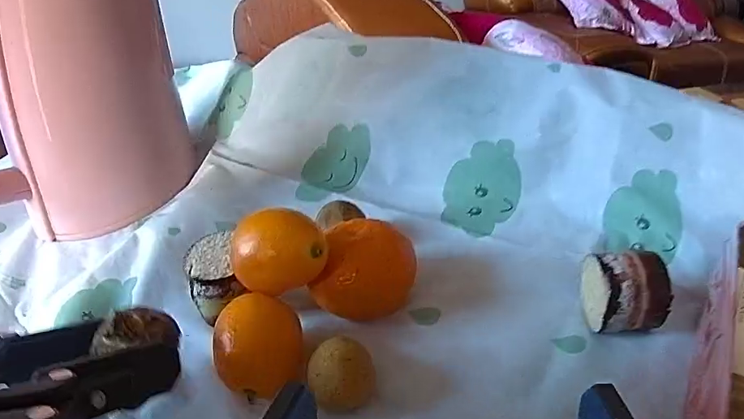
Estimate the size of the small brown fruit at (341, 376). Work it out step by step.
Physical span ≈ 2.6 cm
Endpoints: (341, 336), (341, 411)
Span in the image = 411 - 336 = 75 px
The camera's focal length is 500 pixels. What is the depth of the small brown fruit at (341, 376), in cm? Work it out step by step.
Distance = focal length · physical span / span in the image = 500 · 2.6 / 75 = 17.3 cm
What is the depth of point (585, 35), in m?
1.874
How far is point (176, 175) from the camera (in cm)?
30.3
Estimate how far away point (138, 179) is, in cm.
27.3
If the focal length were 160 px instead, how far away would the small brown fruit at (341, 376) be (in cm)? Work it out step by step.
Distance = focal length · physical span / span in the image = 160 · 2.6 / 75 = 5.5 cm
